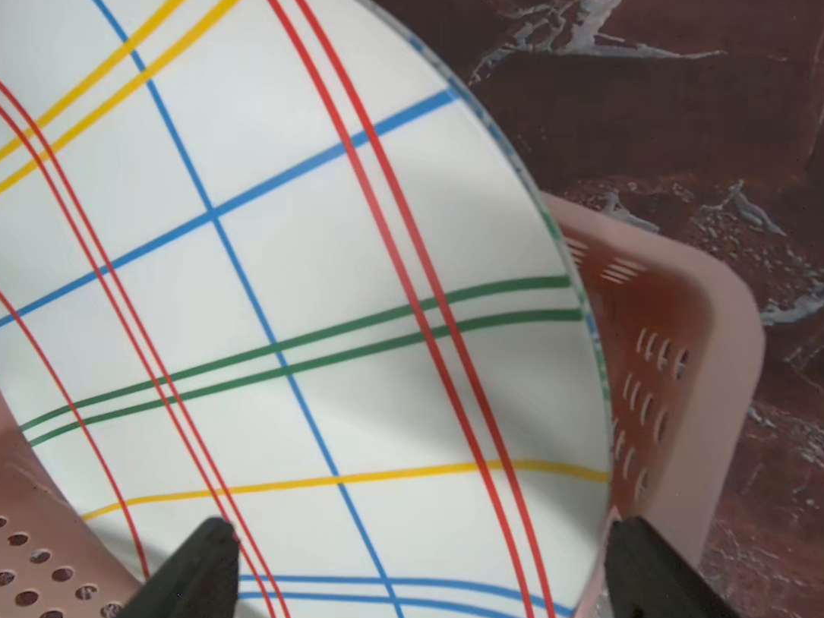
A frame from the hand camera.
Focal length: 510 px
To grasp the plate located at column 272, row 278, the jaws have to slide left.
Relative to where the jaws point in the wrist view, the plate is 2.2 cm up.
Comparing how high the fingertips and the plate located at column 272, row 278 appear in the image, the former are lower.
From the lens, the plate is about 13.5 cm away.
